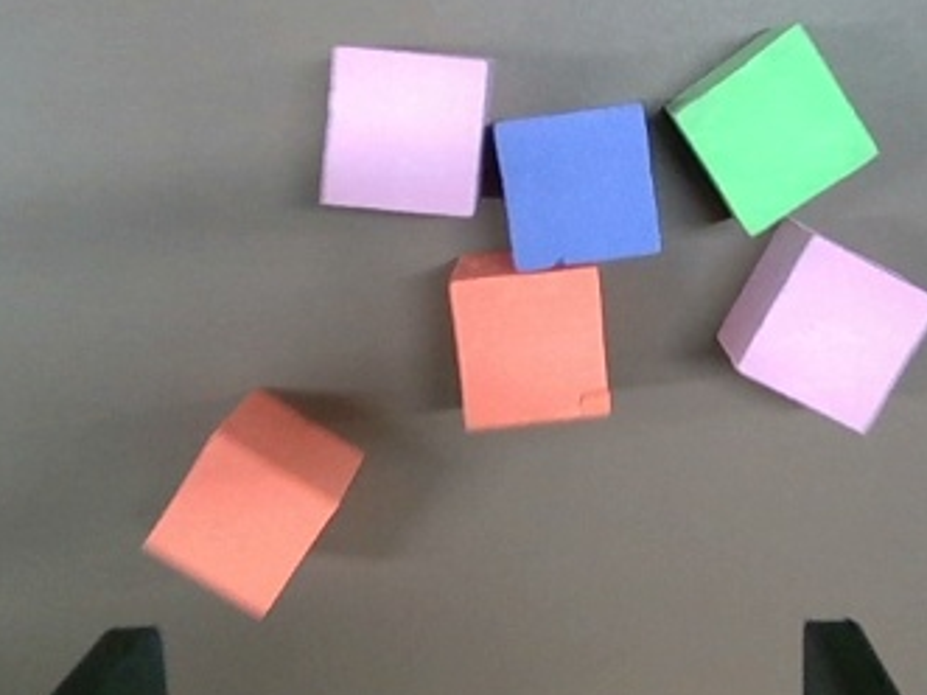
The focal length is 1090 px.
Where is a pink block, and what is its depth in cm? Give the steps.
Position in the image: (821, 326)
Endpoints: (745, 286), (902, 368)
Apparent size = sqrt((902 - 745)^2 + (368 - 286)^2) = 177 px
Actual size: about 7.2 cm
Depth = focal length * actual size / apparent size = 1090 * 7.2 / 177 = 44.3 cm
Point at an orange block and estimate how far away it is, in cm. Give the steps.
Position in the image: (261, 491)
Endpoints: (204, 585), (307, 418)
Apparent size = sqrt((307 - 204)^2 + (585 - 418)^2) = 196 px
Actual size: about 8.2 cm
Depth = focal length * actual size / apparent size = 1090 * 8.2 / 196 = 45.6 cm
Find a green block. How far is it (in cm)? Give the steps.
Position in the image: (771, 127)
Endpoints: (729, 60), (816, 194)
Apparent size = sqrt((816 - 729)^2 + (194 - 60)^2) = 160 px
Actual size: about 6.2 cm
Depth = focal length * actual size / apparent size = 1090 * 6.2 / 160 = 42.2 cm
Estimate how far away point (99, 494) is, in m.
0.507
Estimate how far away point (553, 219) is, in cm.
42.7
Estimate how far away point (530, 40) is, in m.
0.470
